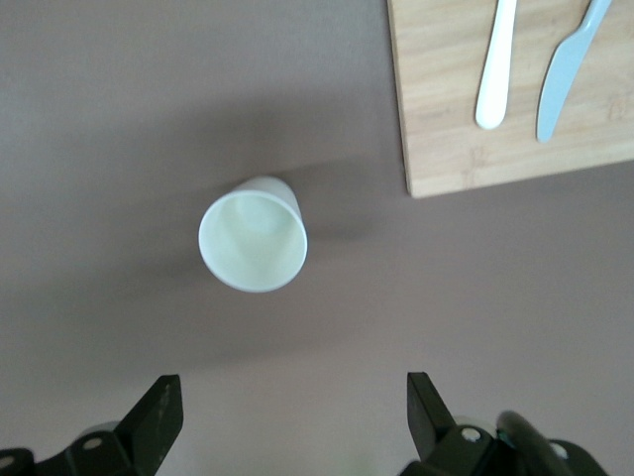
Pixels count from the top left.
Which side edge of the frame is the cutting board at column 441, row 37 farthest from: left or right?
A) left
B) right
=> A) left
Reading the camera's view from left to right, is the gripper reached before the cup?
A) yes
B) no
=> B) no
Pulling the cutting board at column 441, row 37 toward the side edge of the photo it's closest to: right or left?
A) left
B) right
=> B) right
